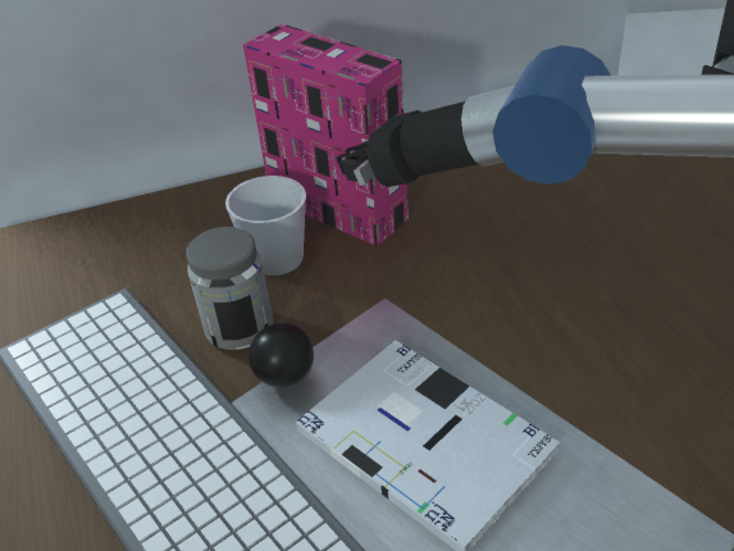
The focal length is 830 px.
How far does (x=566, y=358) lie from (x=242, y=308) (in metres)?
0.296

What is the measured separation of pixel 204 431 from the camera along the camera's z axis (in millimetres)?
697

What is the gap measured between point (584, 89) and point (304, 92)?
302mm

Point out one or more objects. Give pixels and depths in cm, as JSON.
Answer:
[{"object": "cup", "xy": [274, 233], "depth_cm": 82.0}, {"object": "keyboard", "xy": [176, 458], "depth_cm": 68.2}, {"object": "box", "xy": [326, 119], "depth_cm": 82.6}, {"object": "ball", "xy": [281, 355], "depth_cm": 71.1}]

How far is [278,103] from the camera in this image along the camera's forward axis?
85.7 centimetres

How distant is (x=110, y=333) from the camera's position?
792mm

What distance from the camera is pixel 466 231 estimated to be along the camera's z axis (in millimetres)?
900

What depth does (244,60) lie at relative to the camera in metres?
1.015

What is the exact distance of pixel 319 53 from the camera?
817mm

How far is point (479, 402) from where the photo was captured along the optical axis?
2.309ft

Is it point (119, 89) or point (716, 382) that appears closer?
point (716, 382)

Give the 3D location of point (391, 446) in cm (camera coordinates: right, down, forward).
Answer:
(2.0, 13.9, 67.7)

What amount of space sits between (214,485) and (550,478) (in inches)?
10.37

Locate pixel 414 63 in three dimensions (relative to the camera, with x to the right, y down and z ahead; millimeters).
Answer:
(62, -278, 1093)

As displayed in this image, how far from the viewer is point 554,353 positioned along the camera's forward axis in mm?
757

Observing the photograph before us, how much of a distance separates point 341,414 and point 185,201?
1.262 feet
